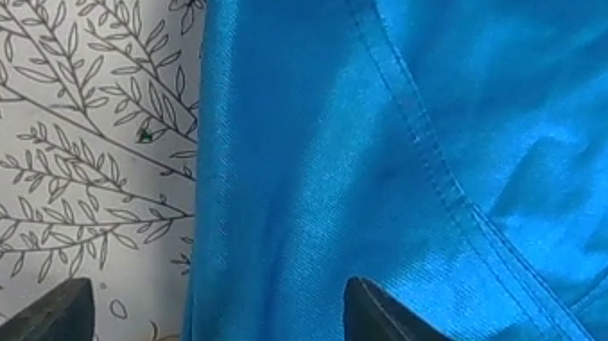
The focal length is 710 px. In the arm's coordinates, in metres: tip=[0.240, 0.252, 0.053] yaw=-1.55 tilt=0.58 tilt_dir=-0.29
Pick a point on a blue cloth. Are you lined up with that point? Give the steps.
Blue cloth: pixel (499, 61)
Spot straight below the gripper: (203, 265)
Error right in the image ≈ 0.081 m
Error up in the image ≈ 0.043 m
Image right, in the arm's axes = (cos(yaw), sin(yaw)) = (cos(-1.55), sin(-1.55)) = (0.021, -1.000)
Image up, in the arm's axes = (-sin(yaw), cos(yaw)) = (1.000, 0.021)
Move = error right * image right + error up * image up = 0.081 * (0.021, -1.000) + 0.043 * (1.000, 0.021) = (0.045, -0.080) m
Target = tip + move = (0.240, 0.252) + (0.045, -0.080) = (0.285, 0.172) m
Distance to move = sqrt(0.045^2 + (-0.080)^2) = 0.092 m
Lined up (within 0.02 m)? 0.092 >= 0.02, so no
